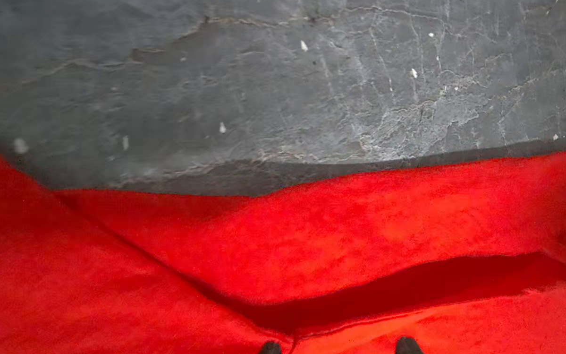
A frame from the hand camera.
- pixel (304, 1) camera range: 17 cm.
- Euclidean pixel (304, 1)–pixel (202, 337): 16 cm.
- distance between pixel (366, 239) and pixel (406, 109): 8 cm.
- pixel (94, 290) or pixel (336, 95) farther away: Pixel (336, 95).
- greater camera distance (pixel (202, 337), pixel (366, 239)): Pixel (366, 239).
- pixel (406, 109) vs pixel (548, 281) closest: Pixel (406, 109).
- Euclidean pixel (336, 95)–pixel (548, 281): 23 cm.
